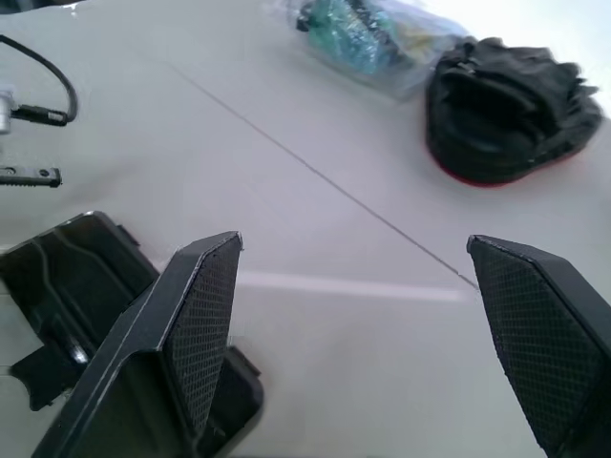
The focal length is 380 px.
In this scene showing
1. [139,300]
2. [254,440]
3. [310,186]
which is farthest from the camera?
[310,186]

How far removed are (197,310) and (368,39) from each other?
48.7 centimetres

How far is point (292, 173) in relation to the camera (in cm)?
39.5

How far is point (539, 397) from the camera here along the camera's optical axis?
70 millimetres

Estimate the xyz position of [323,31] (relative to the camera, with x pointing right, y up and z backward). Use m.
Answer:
(0.030, 0.261, -0.497)

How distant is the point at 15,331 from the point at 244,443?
18.3cm

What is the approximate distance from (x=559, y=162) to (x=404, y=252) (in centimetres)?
26.9

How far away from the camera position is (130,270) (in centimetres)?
27.6

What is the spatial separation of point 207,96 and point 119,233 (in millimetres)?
244

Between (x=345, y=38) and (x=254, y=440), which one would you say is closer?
(x=254, y=440)

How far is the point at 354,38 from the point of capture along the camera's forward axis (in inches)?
18.84

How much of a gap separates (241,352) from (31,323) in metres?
0.137

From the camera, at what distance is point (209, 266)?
7.6 centimetres

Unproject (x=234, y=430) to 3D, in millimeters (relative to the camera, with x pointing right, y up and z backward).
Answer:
(-40, -121, -223)

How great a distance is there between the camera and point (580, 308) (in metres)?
0.061

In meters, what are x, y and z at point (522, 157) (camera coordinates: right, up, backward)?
(0.226, 0.072, -0.381)

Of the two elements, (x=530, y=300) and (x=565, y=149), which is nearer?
(x=530, y=300)

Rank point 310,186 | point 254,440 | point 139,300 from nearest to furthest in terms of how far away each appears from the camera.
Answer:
1. point 139,300
2. point 254,440
3. point 310,186

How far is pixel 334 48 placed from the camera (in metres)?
0.494

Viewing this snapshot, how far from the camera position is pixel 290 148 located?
421 mm

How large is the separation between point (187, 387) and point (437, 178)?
1.290 feet

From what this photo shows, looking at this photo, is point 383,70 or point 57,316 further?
point 383,70

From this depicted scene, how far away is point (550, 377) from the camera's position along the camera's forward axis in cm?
6.6
